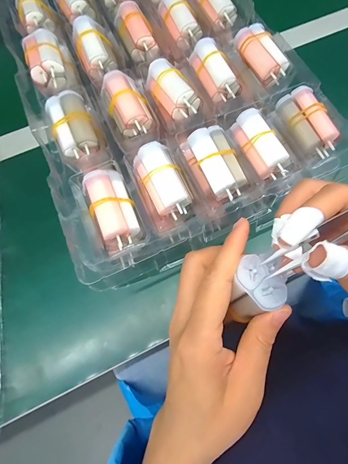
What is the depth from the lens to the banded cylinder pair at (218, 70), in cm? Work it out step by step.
Edge pixels: (198, 40), (233, 99)
Physical span parallel to the image plane ≈ 7.2 cm
Span in pixels = √((233 - 198)² + (99 - 40)²) = 69 px
Focal length ≈ 270 px
Depth = focal length × physical span / span in pixels = 270 × 7.2 / 69 = 28.2 cm
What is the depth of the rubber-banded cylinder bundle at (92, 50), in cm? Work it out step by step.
Edge pixels: (73, 21), (101, 84)
Physical span parallel to the image plane ≈ 7.6 cm
Span in pixels = √((101 - 73)² + (84 - 21)²) = 69 px
Depth = focal length × physical span / span in pixels = 270 × 7.6 / 69 = 29.7 cm
